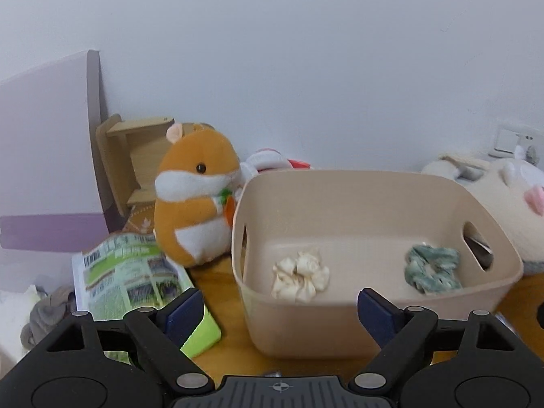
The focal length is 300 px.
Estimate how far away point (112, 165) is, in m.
0.46
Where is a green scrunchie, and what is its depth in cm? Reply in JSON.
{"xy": [432, 274], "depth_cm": 36.2}
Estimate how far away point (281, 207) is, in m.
0.40
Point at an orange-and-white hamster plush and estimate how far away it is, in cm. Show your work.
Pixel: (195, 195)
Opposite edges: (175, 262), (220, 132)
Size in pixels = sqrt((220 - 175)**2 + (262 - 132)**2) = 138 px
Actual size ~ 16.4 cm
Distance from the camera = focal length * actual size / size in pixels = 300 * 16.4 / 138 = 35.7 cm
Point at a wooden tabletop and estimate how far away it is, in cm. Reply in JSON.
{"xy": [238, 344], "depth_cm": 31.1}
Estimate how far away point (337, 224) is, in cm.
42.1
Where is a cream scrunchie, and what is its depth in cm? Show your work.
Pixel: (301, 277)
Opposite edges: (274, 275), (329, 277)
Size in pixels = sqrt((329 - 274)**2 + (277 - 275)**2) = 55 px
Actual size ~ 6.6 cm
Distance from the camera = focal length * actual size / size in pixels = 300 * 6.6 / 55 = 36.0 cm
